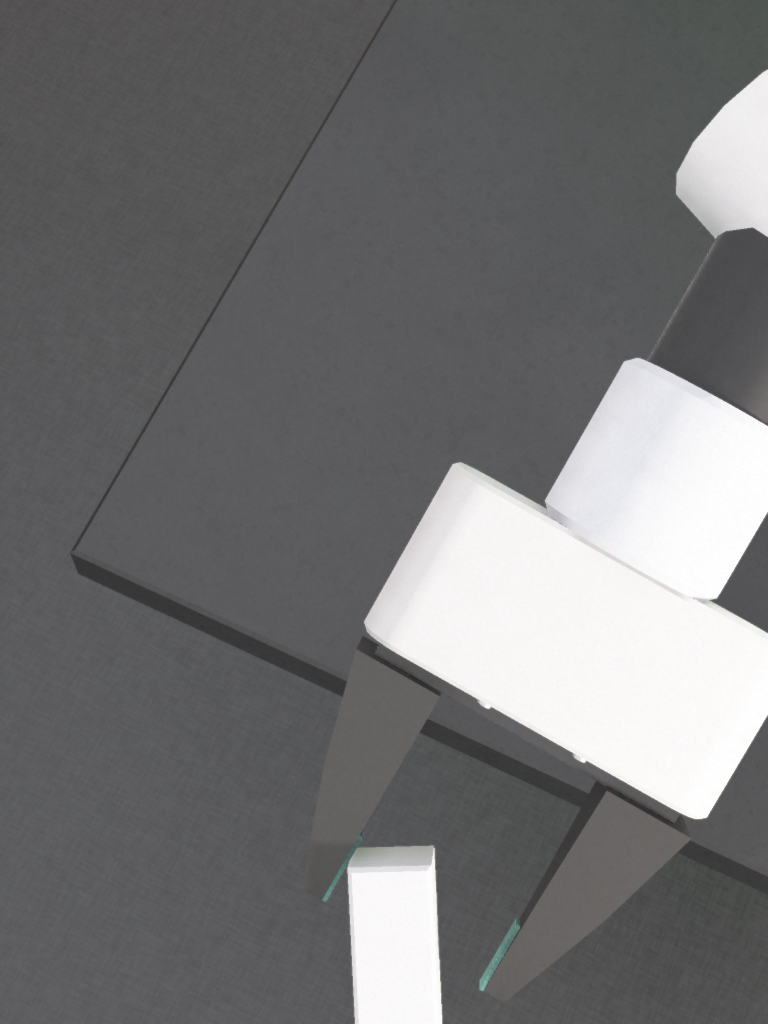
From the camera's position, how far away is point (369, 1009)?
55.9 cm

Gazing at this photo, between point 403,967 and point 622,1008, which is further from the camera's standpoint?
point 622,1008

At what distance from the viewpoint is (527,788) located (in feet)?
4.925

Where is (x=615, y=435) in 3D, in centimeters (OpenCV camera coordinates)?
(7.0, -2.3, 53.3)

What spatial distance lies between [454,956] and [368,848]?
2.970 feet

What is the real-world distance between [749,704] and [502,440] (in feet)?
0.904

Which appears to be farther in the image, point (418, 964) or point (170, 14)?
point (170, 14)

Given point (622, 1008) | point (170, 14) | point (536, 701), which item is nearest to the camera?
point (536, 701)

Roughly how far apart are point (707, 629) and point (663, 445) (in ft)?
0.194

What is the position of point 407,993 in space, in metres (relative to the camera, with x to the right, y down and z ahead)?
(0.007, 0.153, 0.558)

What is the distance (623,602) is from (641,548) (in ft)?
0.069

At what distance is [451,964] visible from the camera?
144.3 cm

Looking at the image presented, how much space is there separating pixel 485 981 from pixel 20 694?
1.018 metres

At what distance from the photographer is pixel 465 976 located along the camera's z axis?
1439 mm

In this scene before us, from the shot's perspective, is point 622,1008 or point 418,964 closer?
point 418,964

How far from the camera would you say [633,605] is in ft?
1.759

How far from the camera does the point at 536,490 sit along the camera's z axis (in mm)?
782

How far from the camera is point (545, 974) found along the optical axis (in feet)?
4.729

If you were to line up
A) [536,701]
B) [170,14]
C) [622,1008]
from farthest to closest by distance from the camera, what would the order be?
[170,14]
[622,1008]
[536,701]

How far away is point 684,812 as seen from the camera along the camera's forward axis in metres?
0.542

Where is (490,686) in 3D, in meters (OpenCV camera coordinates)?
(0.033, 0.054, 0.541)

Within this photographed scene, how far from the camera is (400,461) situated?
785 millimetres

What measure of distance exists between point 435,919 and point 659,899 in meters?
0.945
